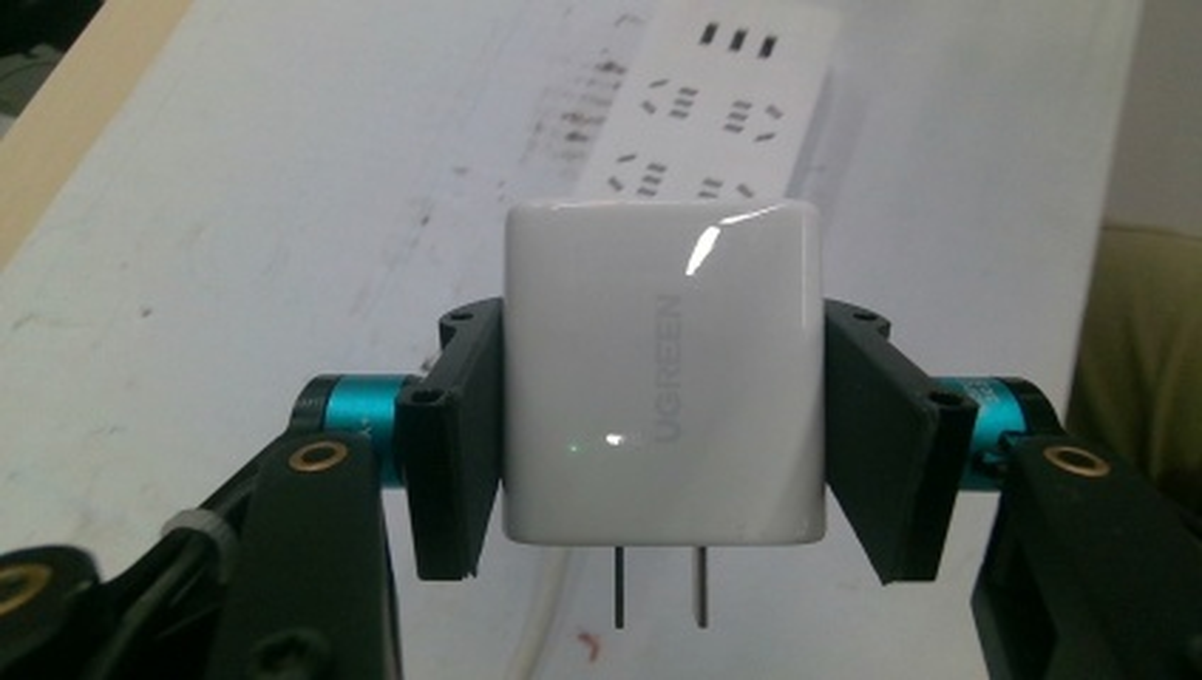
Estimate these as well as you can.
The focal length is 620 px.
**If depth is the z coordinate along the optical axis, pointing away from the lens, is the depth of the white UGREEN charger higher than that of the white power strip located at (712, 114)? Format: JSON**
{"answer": "no"}

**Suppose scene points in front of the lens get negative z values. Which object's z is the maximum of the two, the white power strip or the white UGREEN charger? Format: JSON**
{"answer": "the white UGREEN charger"}

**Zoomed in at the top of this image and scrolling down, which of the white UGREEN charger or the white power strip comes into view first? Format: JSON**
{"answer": "the white power strip"}

